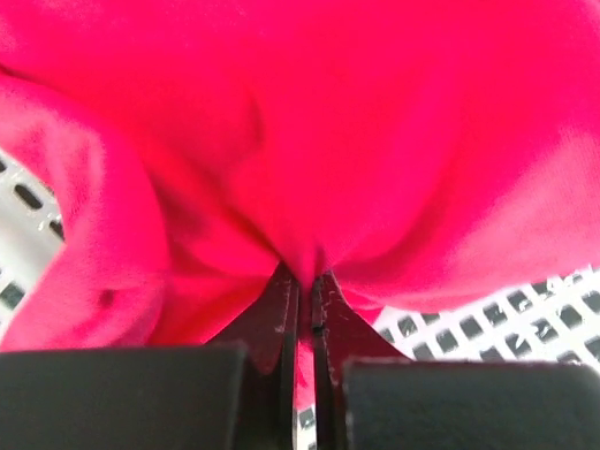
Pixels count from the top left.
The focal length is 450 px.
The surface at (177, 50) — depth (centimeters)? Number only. 11.8
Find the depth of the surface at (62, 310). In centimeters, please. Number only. 12.6
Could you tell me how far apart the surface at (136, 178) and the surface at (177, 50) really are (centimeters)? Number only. 3.6
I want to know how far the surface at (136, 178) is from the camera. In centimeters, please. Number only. 12.1
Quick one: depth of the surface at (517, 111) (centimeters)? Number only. 12.0
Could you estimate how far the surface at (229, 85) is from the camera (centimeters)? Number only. 12.1
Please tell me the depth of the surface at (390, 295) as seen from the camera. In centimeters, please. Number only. 13.6
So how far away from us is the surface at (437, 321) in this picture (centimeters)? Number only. 16.2
